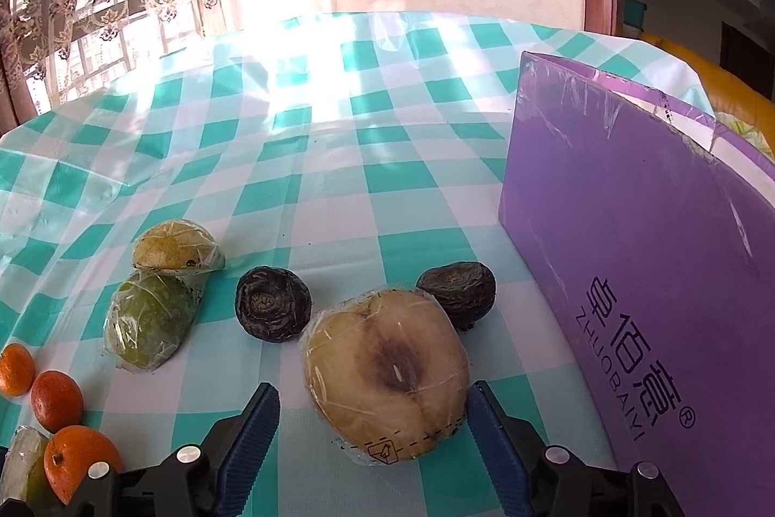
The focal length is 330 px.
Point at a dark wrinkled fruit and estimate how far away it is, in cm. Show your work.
Position in the image: (272, 301)
Endpoints: (267, 341), (278, 268)
Size in the image = sqrt((278 - 267)^2 + (341 - 268)^2) = 74 px
Physical size: about 3.5 cm
Depth = focal length * physical size / size in the image = 330 * 3.5 / 74 = 15.6 cm
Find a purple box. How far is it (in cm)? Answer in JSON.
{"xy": [650, 294], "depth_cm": 7.7}
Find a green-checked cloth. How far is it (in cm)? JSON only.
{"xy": [341, 150], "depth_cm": 32.1}
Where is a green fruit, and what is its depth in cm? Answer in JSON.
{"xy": [152, 311], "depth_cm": 15.0}
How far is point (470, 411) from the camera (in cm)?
10.6
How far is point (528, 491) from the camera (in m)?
0.062
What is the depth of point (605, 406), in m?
0.113
